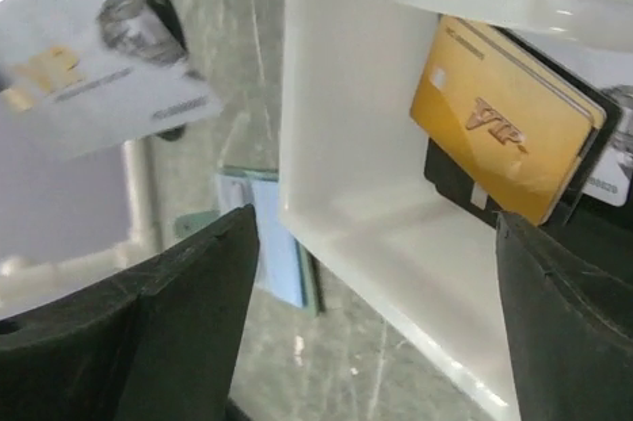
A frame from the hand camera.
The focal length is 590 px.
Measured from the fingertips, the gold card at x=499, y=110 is 11 centimeters away.
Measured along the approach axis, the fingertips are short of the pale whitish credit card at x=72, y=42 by 5 centimeters.
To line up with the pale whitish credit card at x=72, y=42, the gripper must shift left.
